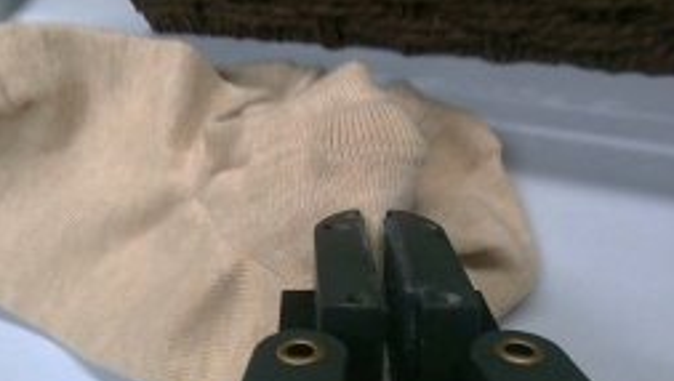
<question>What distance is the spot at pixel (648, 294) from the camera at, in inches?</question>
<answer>about 4.6 inches</answer>
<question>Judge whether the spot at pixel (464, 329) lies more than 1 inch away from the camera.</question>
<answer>yes</answer>
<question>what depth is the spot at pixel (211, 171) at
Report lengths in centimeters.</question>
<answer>about 13.7 centimeters</answer>
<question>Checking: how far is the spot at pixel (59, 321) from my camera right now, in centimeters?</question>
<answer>about 13.8 centimeters</answer>
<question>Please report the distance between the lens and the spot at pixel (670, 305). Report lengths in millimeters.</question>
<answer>about 115 millimeters</answer>
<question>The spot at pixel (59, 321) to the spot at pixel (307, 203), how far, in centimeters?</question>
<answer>about 7.5 centimeters</answer>
